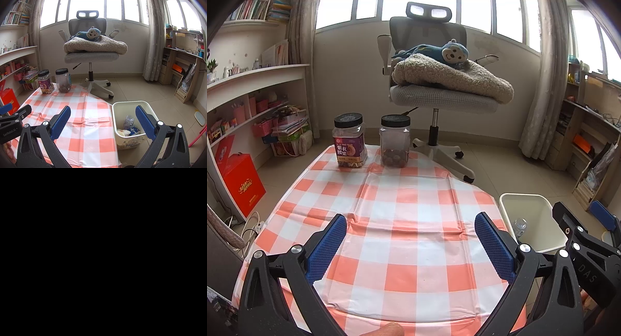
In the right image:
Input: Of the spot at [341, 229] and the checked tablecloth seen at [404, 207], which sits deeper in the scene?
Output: checked tablecloth seen at [404, 207]
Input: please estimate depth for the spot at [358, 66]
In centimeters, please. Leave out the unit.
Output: 103.9
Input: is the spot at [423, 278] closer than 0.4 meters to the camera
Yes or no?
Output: Yes.
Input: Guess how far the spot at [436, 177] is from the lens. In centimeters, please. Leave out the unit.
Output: 48.9
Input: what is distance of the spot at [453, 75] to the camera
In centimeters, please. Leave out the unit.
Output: 50.2
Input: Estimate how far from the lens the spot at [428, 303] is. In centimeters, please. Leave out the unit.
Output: 19.7
